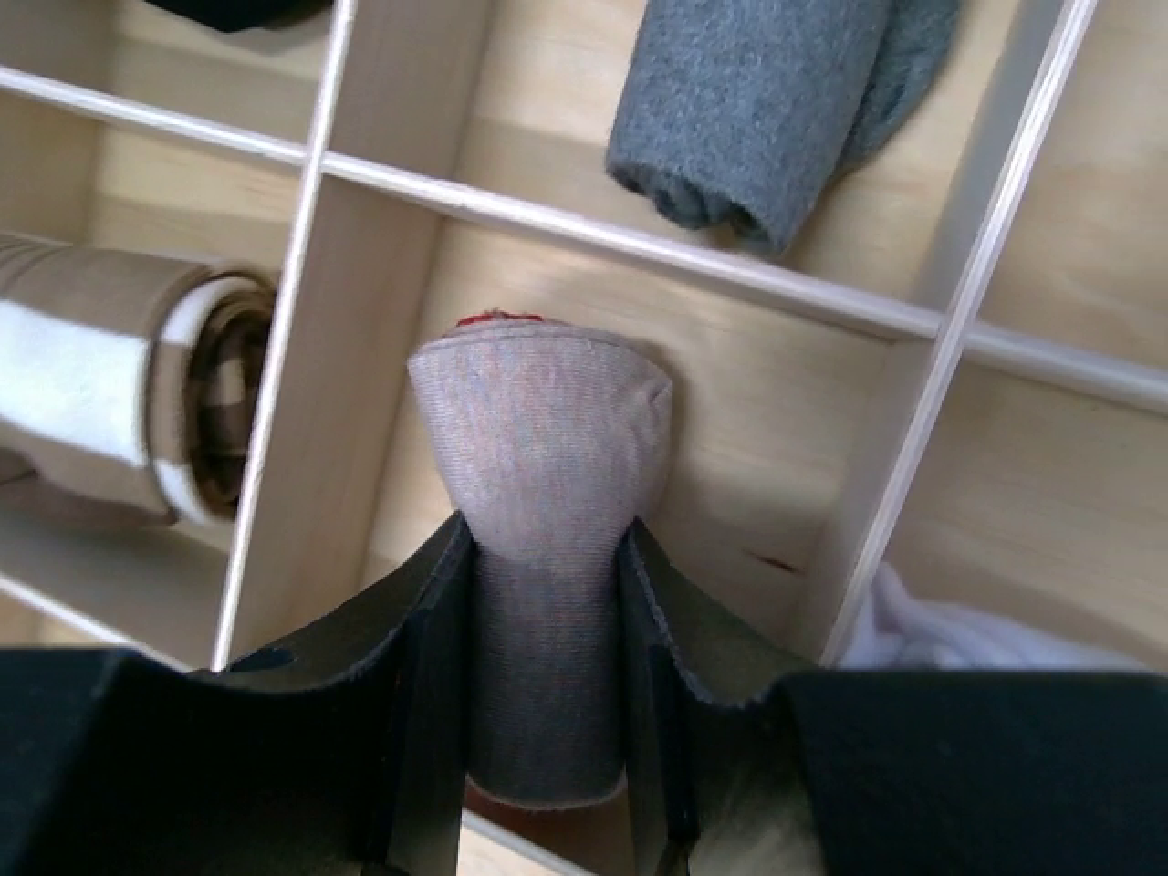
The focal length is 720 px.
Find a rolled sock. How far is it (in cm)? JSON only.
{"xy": [539, 440], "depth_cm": 12.5}
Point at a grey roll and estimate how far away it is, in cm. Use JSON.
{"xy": [767, 101], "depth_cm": 9.8}
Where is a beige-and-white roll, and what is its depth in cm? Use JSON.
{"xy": [128, 365], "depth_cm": 14.2}
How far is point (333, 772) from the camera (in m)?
0.057
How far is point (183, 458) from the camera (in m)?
0.147
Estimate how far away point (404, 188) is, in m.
0.122
